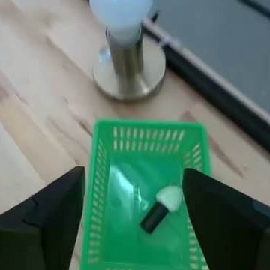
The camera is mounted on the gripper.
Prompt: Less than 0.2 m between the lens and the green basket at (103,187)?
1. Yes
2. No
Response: 2.

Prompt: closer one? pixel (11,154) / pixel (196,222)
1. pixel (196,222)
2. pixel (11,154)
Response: 1.

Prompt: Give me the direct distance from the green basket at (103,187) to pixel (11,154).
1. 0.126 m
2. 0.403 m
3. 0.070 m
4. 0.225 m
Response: 1.

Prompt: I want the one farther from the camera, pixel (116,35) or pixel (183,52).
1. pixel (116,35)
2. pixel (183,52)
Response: 2.

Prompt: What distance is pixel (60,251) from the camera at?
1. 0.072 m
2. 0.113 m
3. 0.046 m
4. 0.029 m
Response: 1.

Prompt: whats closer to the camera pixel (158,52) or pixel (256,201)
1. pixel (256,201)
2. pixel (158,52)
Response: 1.

